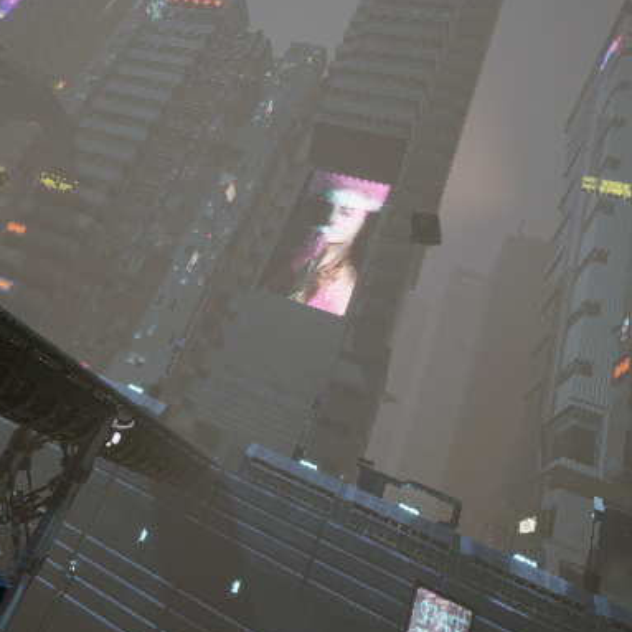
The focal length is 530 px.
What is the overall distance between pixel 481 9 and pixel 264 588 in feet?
221

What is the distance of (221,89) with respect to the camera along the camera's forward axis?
2242 inches

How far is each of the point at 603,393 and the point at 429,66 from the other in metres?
34.3

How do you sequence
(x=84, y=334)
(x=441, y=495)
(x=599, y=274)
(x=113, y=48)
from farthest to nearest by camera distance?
1. (x=113, y=48)
2. (x=599, y=274)
3. (x=84, y=334)
4. (x=441, y=495)

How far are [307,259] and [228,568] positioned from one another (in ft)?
151

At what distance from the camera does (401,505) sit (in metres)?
32.3

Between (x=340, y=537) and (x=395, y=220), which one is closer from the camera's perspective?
(x=340, y=537)

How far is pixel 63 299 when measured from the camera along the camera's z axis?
4880 centimetres

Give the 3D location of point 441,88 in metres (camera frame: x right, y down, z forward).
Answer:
(14.24, -26.36, 60.08)

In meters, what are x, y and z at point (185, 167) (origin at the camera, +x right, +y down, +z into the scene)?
(-14.59, -16.63, 55.82)

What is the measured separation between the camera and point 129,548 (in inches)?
1186

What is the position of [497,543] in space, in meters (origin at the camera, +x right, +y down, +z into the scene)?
(19.27, 24.33, 66.94)

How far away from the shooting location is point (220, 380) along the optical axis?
44837 mm

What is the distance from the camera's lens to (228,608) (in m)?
29.0

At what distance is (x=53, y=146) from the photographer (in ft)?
186

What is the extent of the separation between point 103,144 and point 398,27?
35.2 metres

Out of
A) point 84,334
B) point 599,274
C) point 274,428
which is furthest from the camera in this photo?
point 599,274

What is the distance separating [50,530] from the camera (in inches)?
721

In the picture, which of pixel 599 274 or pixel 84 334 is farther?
pixel 599 274

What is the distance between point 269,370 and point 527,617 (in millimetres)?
23129

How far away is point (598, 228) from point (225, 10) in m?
49.4

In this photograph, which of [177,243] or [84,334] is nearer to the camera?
[84,334]

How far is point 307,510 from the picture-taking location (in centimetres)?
3076
